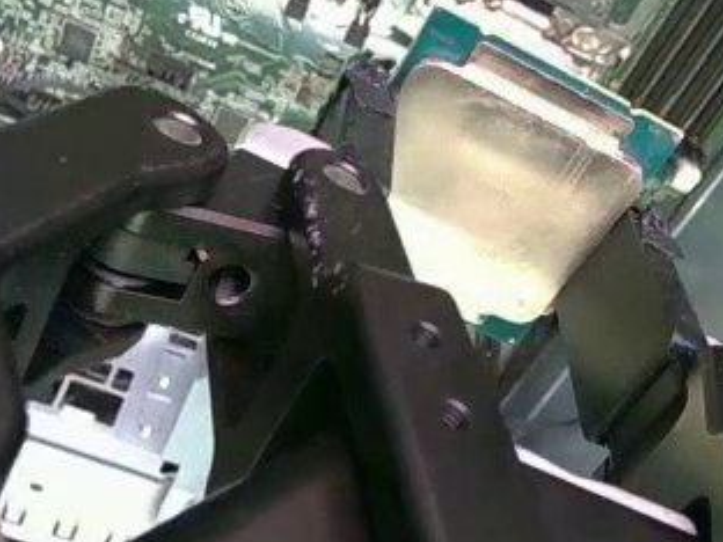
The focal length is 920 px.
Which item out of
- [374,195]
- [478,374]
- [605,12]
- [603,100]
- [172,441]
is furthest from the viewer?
[172,441]

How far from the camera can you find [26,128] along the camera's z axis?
92mm

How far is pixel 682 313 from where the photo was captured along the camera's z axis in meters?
0.129

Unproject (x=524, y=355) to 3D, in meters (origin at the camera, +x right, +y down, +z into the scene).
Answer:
(0.073, 0.037, 0.407)

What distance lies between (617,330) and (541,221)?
2.3 cm

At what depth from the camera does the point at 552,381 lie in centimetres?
39.0

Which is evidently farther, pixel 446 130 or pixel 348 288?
pixel 446 130

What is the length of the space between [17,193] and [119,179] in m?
0.011

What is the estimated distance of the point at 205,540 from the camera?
0.067 metres

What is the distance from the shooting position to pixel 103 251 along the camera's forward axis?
9.9 centimetres

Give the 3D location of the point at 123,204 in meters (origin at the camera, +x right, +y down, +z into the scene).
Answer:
(-0.023, -0.007, 0.093)

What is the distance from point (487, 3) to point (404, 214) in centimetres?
16.5

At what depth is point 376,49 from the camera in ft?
1.019

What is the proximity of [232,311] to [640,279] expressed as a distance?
0.064 m

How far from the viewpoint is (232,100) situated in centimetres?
32.8

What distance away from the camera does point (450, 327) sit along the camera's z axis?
0.291 ft

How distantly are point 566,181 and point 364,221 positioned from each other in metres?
0.051

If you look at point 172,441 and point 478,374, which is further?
point 172,441

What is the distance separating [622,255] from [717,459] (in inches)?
2.05

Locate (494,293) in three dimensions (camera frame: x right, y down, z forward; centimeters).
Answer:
(2.3, 0.4, 15.9)

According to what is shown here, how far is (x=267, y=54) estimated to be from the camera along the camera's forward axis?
316 millimetres

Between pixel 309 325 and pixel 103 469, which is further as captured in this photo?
pixel 103 469

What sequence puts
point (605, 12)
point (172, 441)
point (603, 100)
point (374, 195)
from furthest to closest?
point (172, 441) > point (605, 12) > point (603, 100) > point (374, 195)
